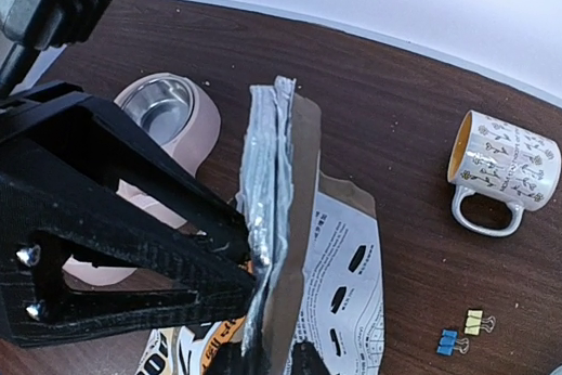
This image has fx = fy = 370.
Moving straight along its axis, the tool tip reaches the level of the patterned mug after 0.236m.
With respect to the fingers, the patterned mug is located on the right.
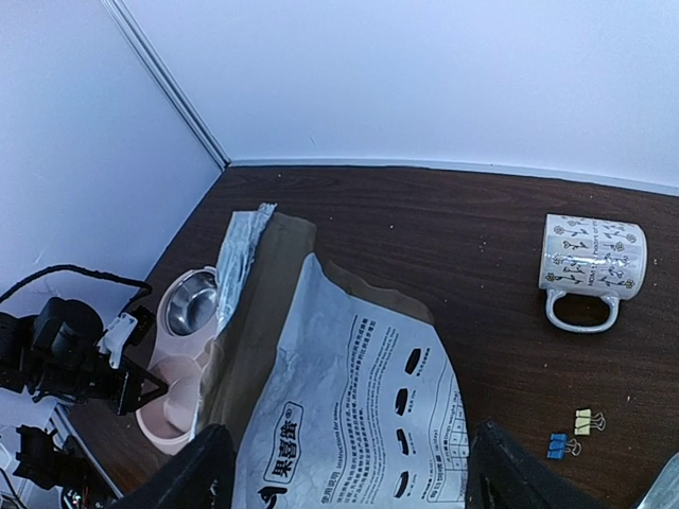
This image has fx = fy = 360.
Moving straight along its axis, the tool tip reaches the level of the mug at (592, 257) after 0.221m.
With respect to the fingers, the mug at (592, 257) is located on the right.
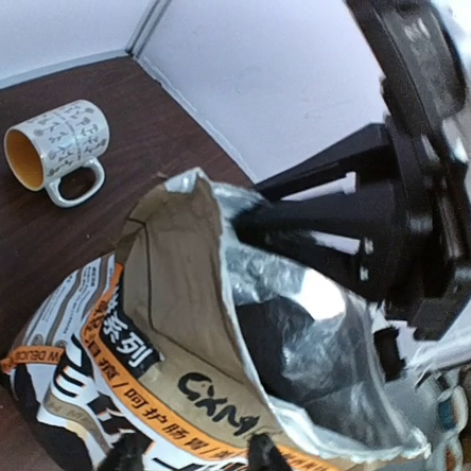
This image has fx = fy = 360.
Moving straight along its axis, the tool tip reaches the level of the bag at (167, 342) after 0.045m.
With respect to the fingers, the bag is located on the left.
